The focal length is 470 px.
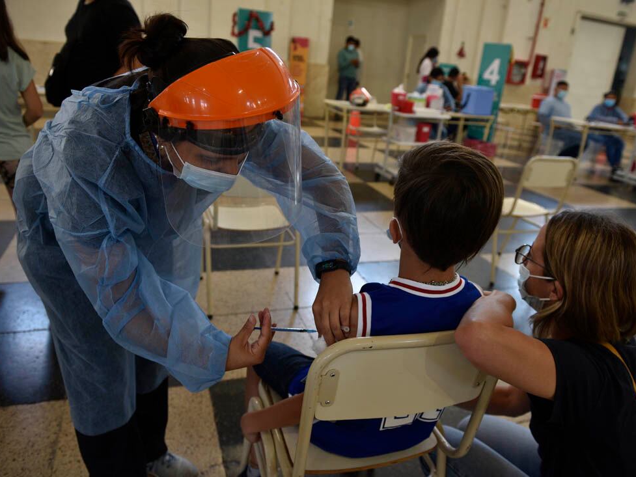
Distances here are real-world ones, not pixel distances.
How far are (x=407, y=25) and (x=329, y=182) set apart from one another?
33.6ft

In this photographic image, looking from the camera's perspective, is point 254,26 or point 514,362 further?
point 254,26

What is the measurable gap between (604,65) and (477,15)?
411cm

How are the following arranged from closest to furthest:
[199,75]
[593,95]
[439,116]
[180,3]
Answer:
[199,75] → [180,3] → [439,116] → [593,95]

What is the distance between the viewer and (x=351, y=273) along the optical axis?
1020mm

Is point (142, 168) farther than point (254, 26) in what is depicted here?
No

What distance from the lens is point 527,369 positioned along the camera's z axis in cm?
77

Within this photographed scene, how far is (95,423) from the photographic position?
1028 mm

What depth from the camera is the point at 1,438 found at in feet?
4.85

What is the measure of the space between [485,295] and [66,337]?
856 millimetres

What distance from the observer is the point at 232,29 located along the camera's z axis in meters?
7.78

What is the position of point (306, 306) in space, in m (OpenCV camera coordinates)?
(-0.06, 0.34, 2.36)

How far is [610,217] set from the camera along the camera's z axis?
91 centimetres

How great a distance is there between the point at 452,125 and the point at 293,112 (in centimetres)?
626

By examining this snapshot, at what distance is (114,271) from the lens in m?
0.74

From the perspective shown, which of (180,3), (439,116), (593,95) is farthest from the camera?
(593,95)

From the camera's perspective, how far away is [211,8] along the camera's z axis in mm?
7565

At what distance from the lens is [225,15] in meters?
7.71

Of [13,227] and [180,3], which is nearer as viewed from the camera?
[180,3]

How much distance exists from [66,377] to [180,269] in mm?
341

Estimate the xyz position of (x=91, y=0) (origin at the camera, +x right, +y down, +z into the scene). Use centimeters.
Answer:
(-88, -92, 184)

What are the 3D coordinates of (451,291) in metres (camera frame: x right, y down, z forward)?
(0.26, 0.10, 0.91)

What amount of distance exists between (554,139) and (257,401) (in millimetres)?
6727
